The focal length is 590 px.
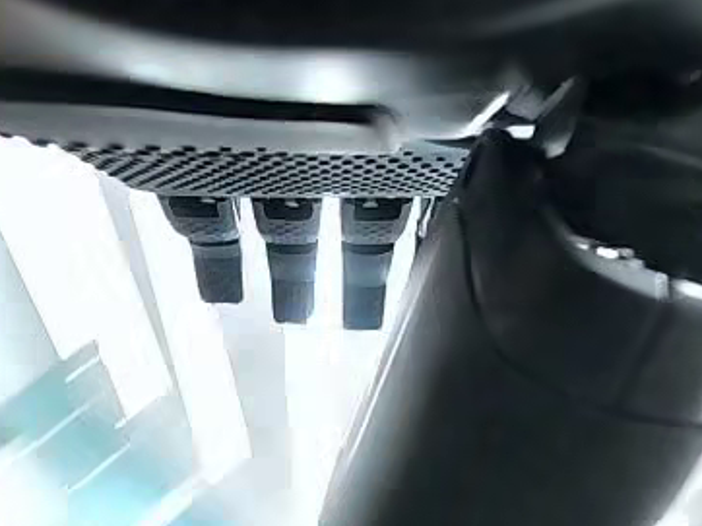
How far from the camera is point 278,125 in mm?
63

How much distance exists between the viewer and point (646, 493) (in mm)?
61

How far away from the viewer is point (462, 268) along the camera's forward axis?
6.2 centimetres

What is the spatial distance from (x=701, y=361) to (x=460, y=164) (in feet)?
0.137

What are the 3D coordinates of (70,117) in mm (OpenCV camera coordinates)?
(-29, -15, 62)

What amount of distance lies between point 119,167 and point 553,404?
6.5 centimetres

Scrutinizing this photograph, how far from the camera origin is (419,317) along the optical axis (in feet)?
0.224

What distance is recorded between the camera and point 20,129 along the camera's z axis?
65 millimetres

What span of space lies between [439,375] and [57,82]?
4.8 cm

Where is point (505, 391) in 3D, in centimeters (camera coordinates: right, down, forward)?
(1.6, 1.3, 6.0)

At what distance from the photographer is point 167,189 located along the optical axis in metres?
0.096

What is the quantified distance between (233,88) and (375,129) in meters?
0.015

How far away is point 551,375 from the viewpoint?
58 millimetres

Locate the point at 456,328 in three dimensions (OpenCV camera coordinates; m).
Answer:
(0.011, 0.007, 0.063)

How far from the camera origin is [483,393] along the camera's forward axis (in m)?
0.061

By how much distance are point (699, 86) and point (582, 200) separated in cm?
1.4

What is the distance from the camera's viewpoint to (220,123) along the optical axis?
0.207 ft

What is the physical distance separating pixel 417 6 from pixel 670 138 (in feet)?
0.088
